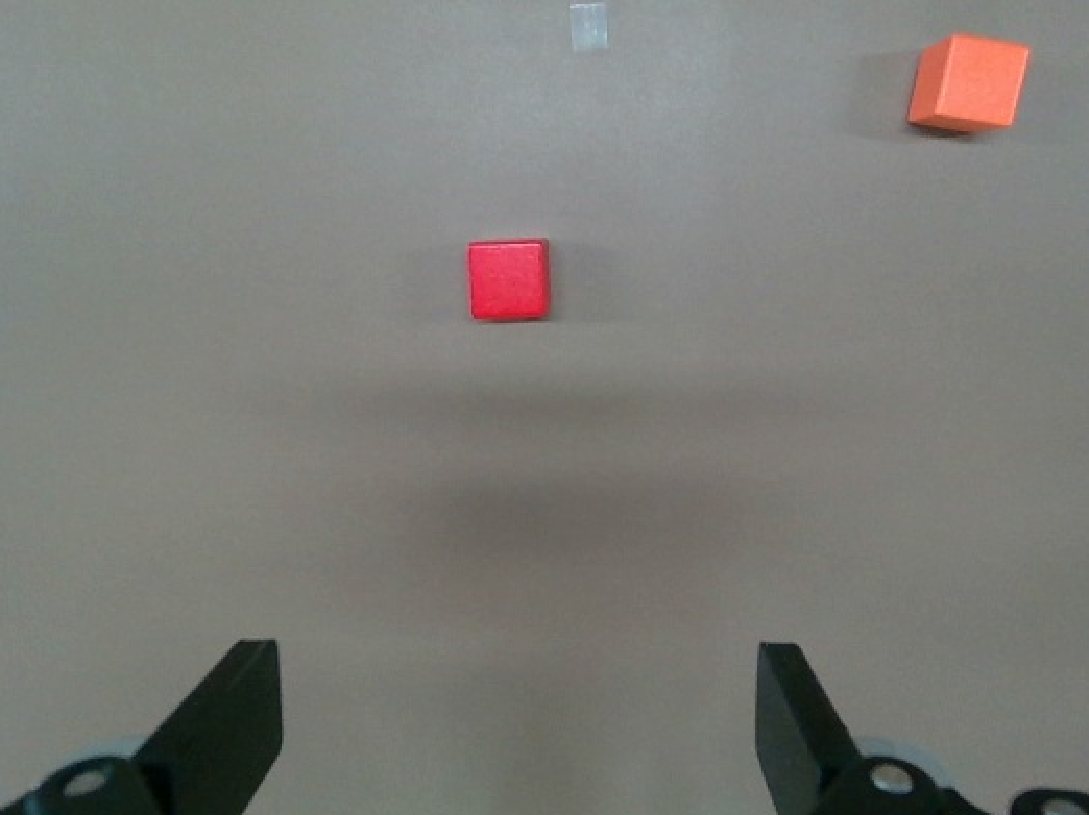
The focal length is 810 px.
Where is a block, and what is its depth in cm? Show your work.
Pixel: (971, 76)
Opposite edges: (917, 75), (1018, 92)
Span in the image = sqrt((1018 - 917)^2 + (92 - 75)^2) = 102 px
Physical span ≈ 6.1 cm
Distance = focal length * physical span / span in the image = 810 * 6.1 / 102 = 48.4 cm
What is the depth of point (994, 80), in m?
0.49
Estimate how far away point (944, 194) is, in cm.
55.1
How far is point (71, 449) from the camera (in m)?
0.60
